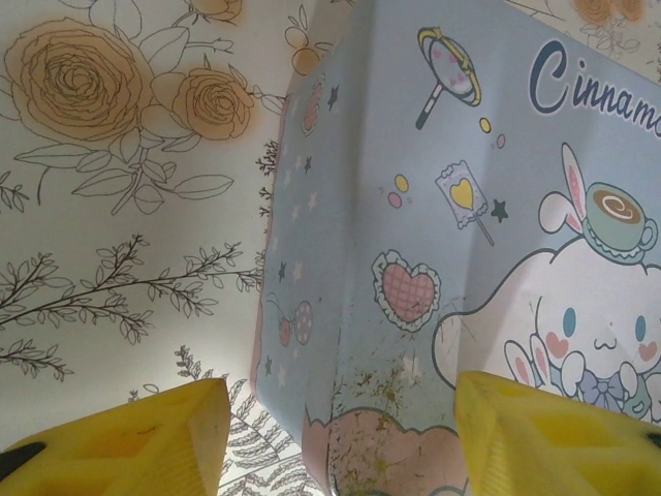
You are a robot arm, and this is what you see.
From where the camera stands, is the spot at pixel (630, 29) or the spot at pixel (352, 373) closer? the spot at pixel (352, 373)
Estimate the distance from the camera to the spot at pixel (46, 231). 12.2 cm
Report the depth value at the spot at pixel (616, 154). 12.2 cm
Which one is closer to the lens, the spot at pixel (87, 340) or the spot at pixel (394, 258), in this image? the spot at pixel (394, 258)
Guess how far the spot at pixel (396, 118) is from the lens. 8.7 cm
The spot at pixel (396, 118) to the spot at pixel (87, 340), how far? 11.4 cm
